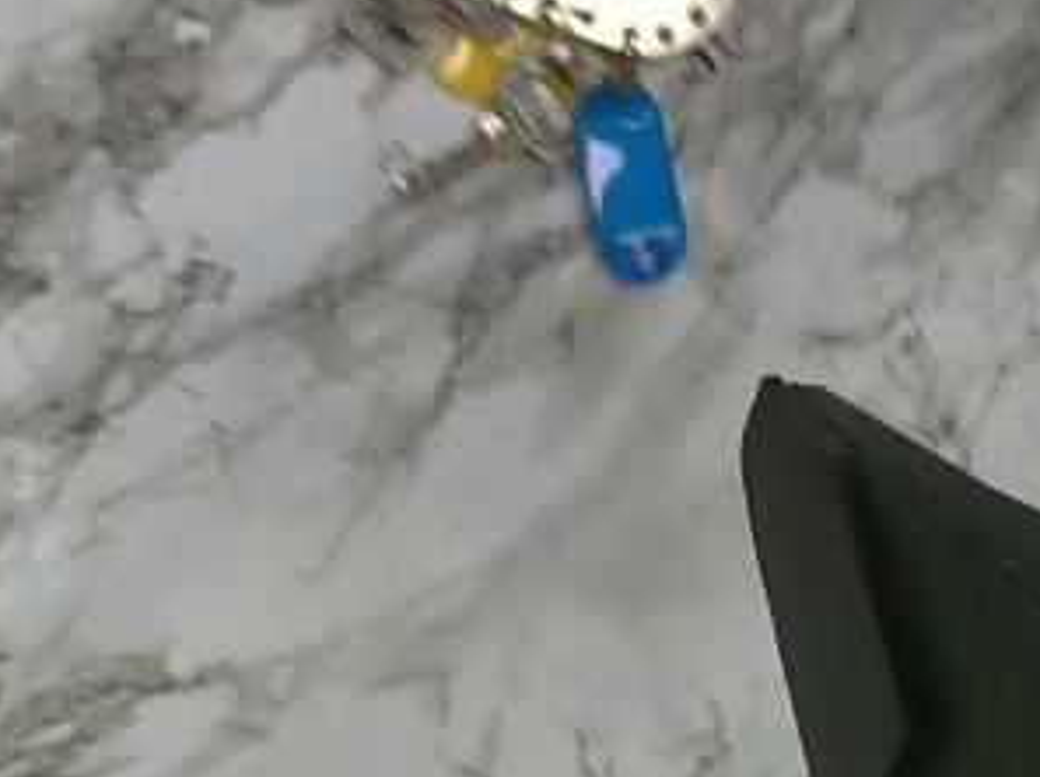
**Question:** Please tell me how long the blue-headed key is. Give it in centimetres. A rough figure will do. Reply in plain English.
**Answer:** Roughly 5 centimetres at its longest.

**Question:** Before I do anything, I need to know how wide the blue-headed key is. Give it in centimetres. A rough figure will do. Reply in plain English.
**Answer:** I'd estimate 2 centimetres.

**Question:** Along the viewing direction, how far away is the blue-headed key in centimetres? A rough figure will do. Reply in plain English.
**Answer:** About 32 centimetres.

